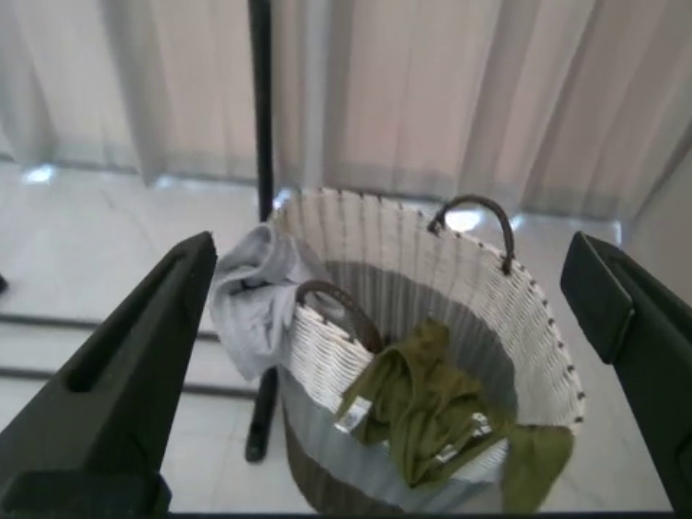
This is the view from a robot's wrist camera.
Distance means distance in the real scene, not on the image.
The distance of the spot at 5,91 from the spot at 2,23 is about nineteen centimetres.
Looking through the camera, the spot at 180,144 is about one hundred fifty-five centimetres away.
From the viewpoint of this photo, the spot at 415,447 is forty-six centimetres away.
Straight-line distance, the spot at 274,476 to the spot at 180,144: one hundred eleven centimetres.
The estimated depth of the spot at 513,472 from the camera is forty-nine centimetres.
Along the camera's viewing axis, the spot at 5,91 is one hundred forty-two centimetres out.
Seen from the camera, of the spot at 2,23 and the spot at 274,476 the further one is the spot at 2,23.
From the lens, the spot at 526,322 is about sixty-five centimetres away.
